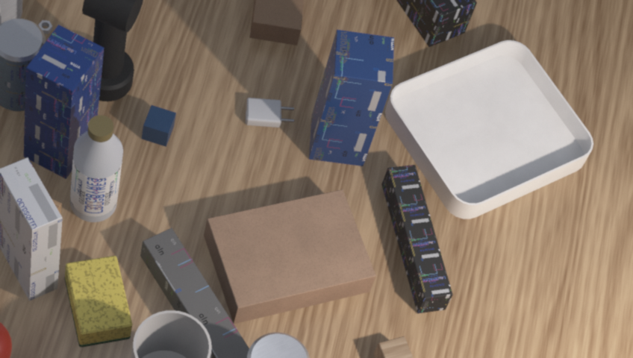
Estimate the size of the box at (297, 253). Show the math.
Physical size ≈ 18.7 cm
Endpoints: (217, 272), (361, 238)
Size in pixels = √((361 - 217)² + (272 - 238)²) = 148 px
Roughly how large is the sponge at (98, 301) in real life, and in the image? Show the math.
Physical size ≈ 10.3 cm
Endpoints: (89, 260), (107, 342)
Size in pixels = √((107 - 89)² + (342 - 260)²) = 84 px
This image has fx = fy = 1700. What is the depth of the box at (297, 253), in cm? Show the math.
Distance from the camera = focal length × physical size / size in pixels = 1700 × 18.7 / 148 = 214.8 cm
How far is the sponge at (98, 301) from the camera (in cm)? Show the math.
Distance from the camera = focal length × physical size / size in pixels = 1700 × 10.3 / 84 = 208.5 cm
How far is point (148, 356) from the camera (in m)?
2.058
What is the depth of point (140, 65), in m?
2.277
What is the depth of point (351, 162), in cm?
224.3
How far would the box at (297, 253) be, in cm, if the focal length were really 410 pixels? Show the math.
Distance from the camera = focal length × physical size / size in pixels = 410 × 18.7 / 148 = 51.8 cm
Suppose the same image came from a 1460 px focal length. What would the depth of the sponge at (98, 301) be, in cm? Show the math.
Distance from the camera = focal length × physical size / size in pixels = 1460 × 10.3 / 84 = 179.0 cm
